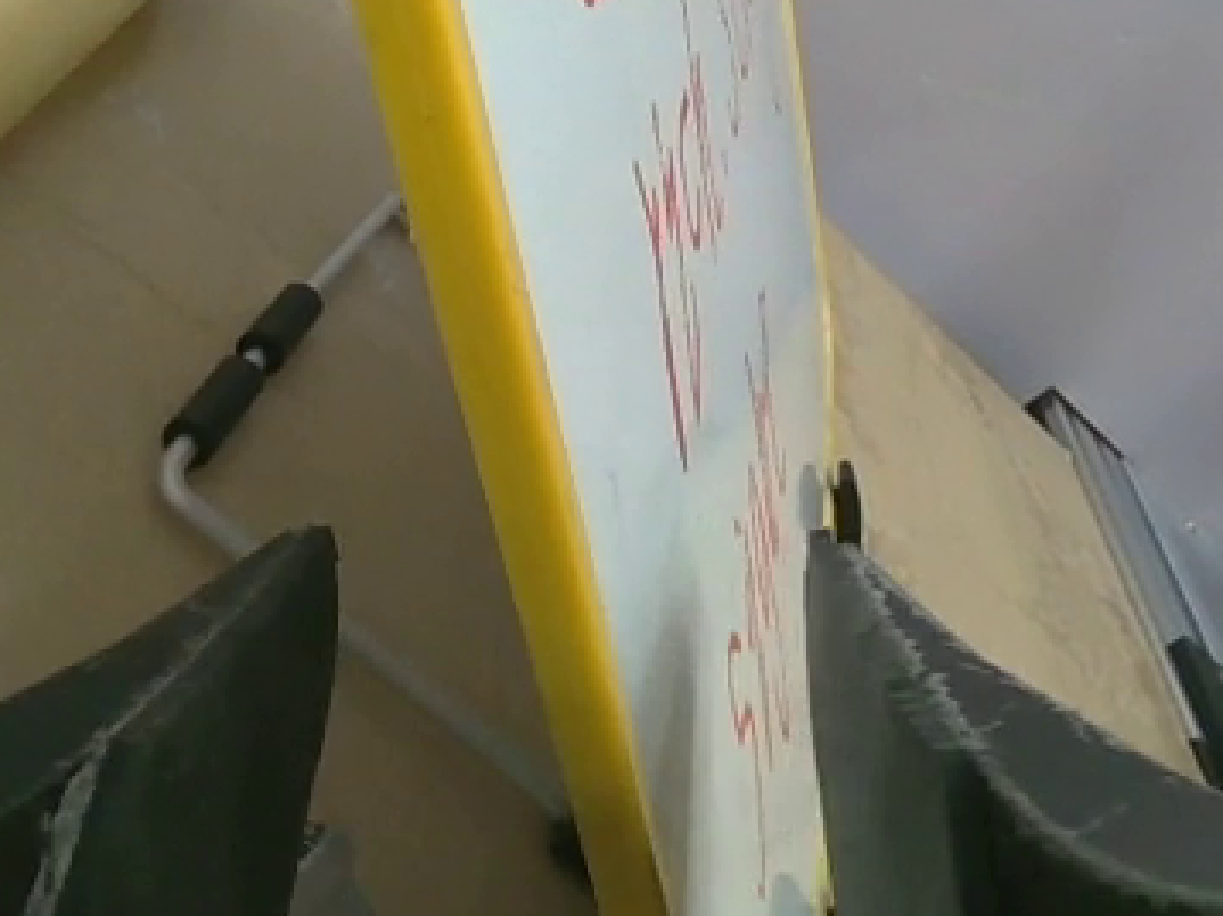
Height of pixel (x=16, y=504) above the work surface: 0.0 cm
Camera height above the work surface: 16.9 cm
